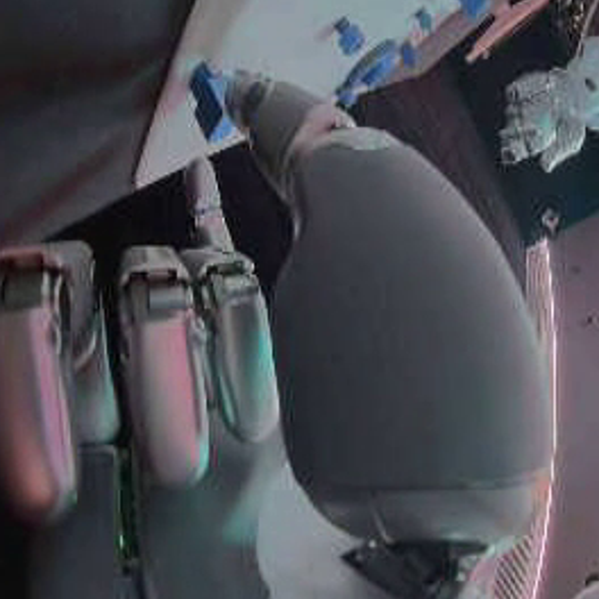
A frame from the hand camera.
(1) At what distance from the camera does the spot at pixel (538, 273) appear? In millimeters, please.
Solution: Roughly 2011 mm from the viewpoint.
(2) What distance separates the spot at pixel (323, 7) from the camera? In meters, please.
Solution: Its depth is about 0.106 m.
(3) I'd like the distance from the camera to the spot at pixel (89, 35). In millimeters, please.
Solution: About 65 mm.
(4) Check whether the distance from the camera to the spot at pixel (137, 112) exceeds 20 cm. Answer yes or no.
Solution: No
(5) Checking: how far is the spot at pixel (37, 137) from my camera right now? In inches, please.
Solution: Looks like 3.3 in.
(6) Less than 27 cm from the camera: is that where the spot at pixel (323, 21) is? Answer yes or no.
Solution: Yes
